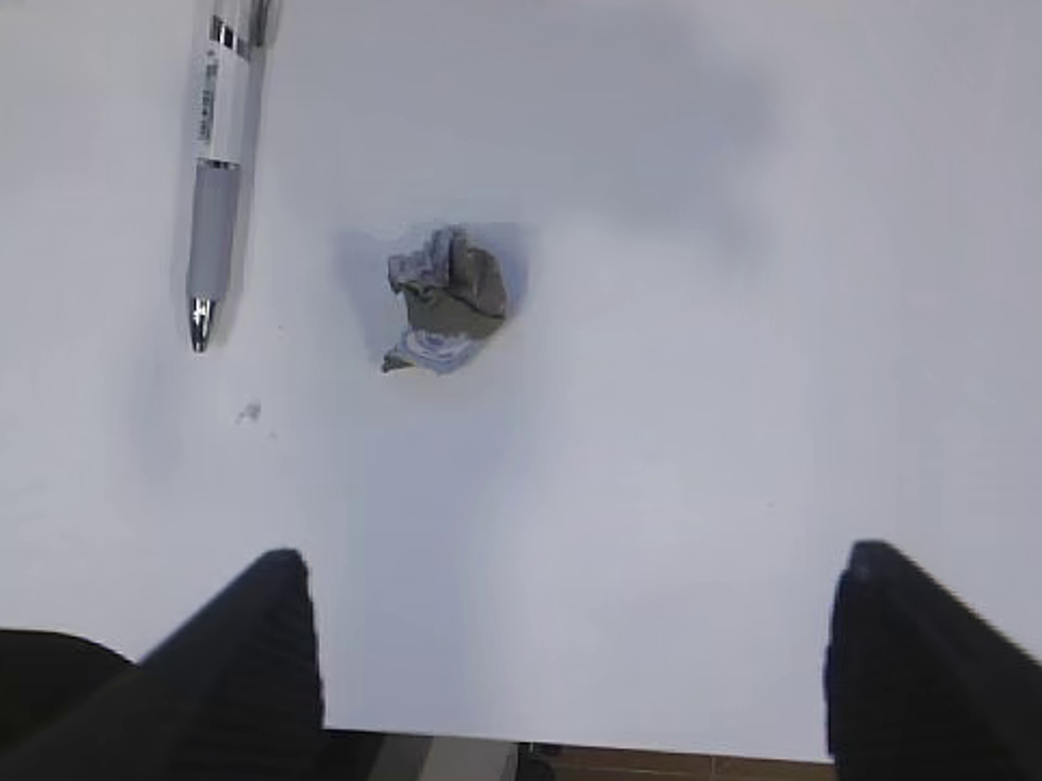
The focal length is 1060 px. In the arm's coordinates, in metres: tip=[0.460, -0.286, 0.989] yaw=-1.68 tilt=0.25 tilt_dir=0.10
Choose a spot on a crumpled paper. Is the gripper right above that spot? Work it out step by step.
Crumpled paper: pixel (441, 298)
Where the gripper would land: (589, 317)
Error right in the image ≈ -0.040 m
Error up in the image ≈ 0.009 m
Image right, in the arm's axes = (cos(yaw), sin(yaw)) = (cos(-1.68), sin(-1.68)) = (-0.109, -0.994)
Image up, in the arm's axes = (-sin(yaw), cos(yaw)) = (0.994, -0.109)
Move = error right × image right + error up × image up = -0.040 × (-0.109, -0.994) + 0.009 × (0.994, -0.109) = (0.013, 0.039) m
Goal = tip + move = (0.460, -0.286) + (0.013, 0.039) = (0.473, -0.247) m
Length of the move = √(0.013² + 0.039²) = 0.041 m
Lined up (within 0.02 m)? 0.041 ≥ 0.02, so no
